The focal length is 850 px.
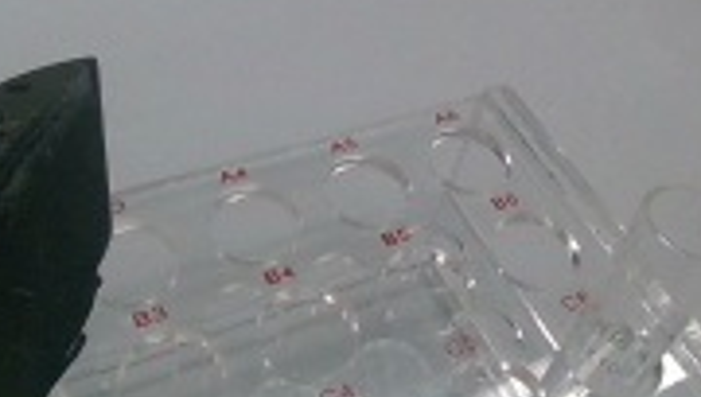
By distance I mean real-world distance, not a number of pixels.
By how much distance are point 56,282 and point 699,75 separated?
11.11 inches

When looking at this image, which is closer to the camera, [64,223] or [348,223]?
[64,223]

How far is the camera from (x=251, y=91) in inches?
10.80

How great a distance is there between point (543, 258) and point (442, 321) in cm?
2.5

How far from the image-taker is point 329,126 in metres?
0.270

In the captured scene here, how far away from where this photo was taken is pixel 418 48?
29.8 cm

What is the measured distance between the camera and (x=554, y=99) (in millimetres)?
293

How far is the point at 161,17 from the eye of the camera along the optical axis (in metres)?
0.288

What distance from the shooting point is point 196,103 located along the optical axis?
0.268 m

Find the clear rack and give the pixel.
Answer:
[360, 313]

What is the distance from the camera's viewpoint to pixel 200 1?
29.7 cm

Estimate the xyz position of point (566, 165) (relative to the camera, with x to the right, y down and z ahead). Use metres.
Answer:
(0.045, -0.007, 0.178)

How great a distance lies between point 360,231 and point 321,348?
2.6cm

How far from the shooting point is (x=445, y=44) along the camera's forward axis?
0.988 ft

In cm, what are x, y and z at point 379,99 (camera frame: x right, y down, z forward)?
(0.9, -3.4, 28.0)

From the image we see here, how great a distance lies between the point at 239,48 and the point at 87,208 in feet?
0.663

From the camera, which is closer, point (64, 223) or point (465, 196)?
point (64, 223)
